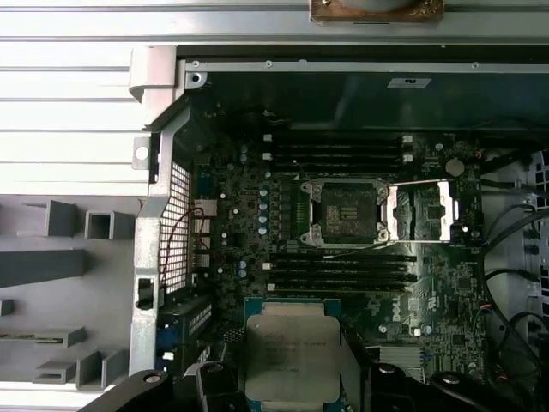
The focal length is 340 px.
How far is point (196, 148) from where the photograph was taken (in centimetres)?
30.9

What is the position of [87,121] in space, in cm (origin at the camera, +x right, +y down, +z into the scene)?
(-22.4, -10.6, 40.8)

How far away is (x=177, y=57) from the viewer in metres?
0.232

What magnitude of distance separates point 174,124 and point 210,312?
7.69 inches

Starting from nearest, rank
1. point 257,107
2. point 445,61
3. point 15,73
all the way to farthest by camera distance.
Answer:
point 445,61
point 257,107
point 15,73

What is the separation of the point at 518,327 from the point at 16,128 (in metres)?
0.622

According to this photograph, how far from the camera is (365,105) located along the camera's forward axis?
308 mm

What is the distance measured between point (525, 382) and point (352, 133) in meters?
0.312

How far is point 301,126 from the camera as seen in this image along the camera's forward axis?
1.223ft

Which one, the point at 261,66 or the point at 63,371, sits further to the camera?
the point at 63,371

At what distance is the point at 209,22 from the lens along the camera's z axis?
0.416m

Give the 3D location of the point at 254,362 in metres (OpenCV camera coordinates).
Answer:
(-0.008, 0.069, 0.152)

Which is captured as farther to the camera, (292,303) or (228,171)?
(228,171)

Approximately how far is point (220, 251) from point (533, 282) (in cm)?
33.9

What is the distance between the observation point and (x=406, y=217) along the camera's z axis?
1.195ft

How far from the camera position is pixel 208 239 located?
35.4 cm

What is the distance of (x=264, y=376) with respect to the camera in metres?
0.151

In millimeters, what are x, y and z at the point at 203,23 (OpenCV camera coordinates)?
(-85, -229, 416)

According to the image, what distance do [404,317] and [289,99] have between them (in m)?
0.249

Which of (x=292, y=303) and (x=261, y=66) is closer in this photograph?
(x=292, y=303)

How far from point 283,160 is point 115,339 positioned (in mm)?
272

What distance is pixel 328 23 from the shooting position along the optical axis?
0.411 m

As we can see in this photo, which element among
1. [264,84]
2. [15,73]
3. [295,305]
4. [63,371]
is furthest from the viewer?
[15,73]
